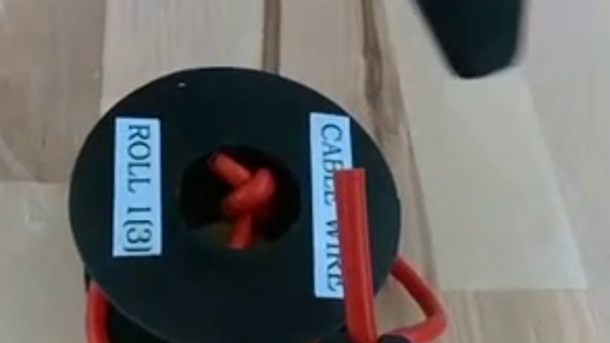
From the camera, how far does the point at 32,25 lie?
7.67 inches

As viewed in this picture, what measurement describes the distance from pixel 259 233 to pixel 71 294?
0.05 meters

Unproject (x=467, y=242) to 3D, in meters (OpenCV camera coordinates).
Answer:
(0.044, 0.020, 0.183)

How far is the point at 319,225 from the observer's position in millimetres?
139

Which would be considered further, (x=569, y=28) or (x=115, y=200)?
(x=569, y=28)

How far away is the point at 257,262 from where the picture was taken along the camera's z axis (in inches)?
5.18

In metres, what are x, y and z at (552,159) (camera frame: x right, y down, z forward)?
(0.074, -0.003, 0.206)

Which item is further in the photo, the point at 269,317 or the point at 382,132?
the point at 382,132

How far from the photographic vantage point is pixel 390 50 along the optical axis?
0.712 ft

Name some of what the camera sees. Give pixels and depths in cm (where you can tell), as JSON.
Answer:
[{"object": "small black spool", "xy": [236, 221], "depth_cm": 14.5}, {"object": "red cord", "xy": [350, 294]}]

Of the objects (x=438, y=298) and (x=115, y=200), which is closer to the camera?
(x=115, y=200)

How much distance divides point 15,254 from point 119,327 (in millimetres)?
32

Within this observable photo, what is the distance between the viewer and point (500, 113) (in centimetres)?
21.1

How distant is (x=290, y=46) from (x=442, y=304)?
9.1 cm

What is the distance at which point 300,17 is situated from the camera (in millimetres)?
218

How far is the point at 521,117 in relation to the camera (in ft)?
0.70

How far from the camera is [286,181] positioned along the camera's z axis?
0.479 ft
